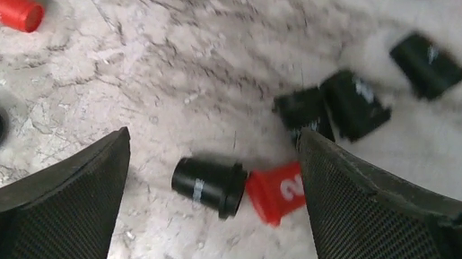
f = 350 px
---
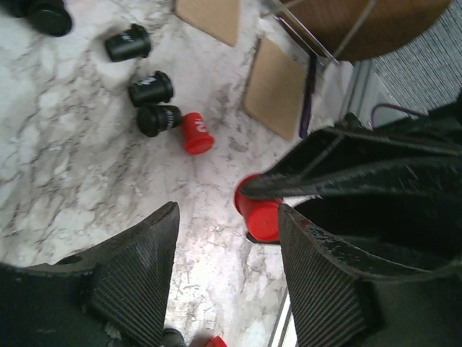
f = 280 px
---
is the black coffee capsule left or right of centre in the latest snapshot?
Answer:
left
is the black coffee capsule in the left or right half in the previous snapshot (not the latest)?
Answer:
right
